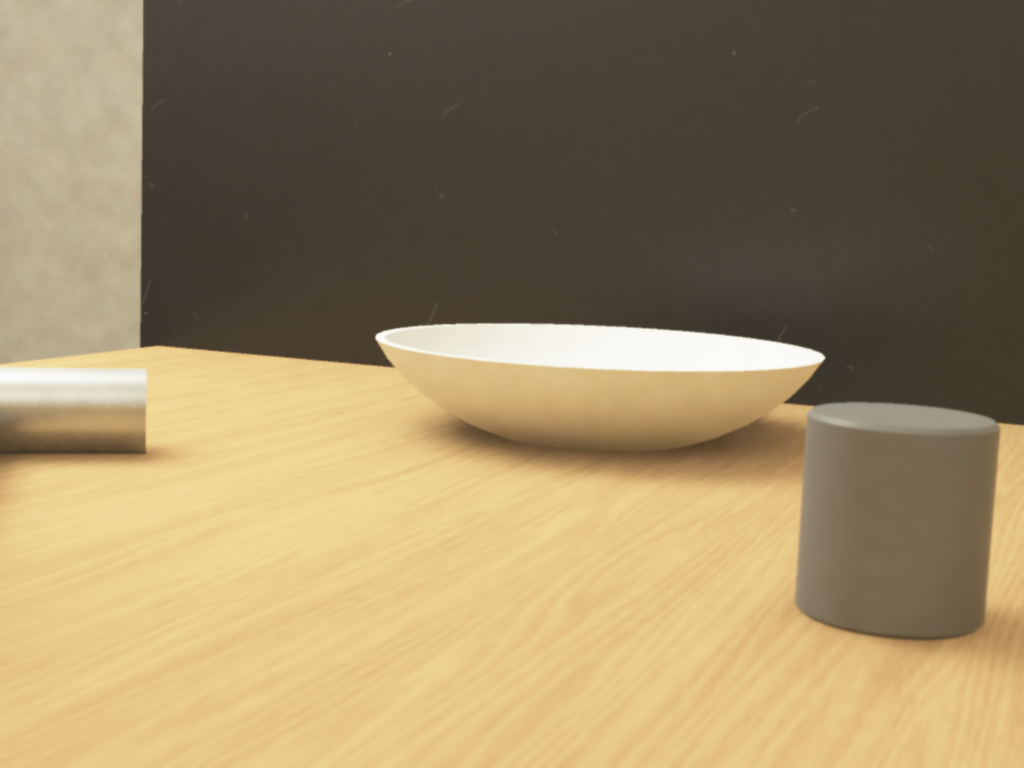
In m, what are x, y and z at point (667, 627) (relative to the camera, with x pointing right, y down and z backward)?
(0.031, 0.049, -0.291)

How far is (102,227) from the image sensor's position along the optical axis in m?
3.383

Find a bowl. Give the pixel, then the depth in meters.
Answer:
(598,393), 0.459 meters

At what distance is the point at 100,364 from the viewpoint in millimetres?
688

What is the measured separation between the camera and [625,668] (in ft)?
0.867

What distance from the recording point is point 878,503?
287 mm

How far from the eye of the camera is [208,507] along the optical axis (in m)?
0.385

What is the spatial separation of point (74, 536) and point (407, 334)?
231 millimetres

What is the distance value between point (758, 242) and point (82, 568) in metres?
0.399

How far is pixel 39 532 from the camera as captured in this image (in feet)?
1.147

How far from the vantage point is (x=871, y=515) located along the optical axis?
288 millimetres

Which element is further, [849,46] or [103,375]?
[849,46]

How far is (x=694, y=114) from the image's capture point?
65.0cm

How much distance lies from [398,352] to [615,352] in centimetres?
13.8

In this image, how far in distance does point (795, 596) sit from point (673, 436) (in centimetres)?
18.0

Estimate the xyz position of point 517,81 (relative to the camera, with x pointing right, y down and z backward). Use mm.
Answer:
(3, -143, -683)

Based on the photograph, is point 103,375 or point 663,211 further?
point 663,211

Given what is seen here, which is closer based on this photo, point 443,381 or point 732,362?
point 443,381
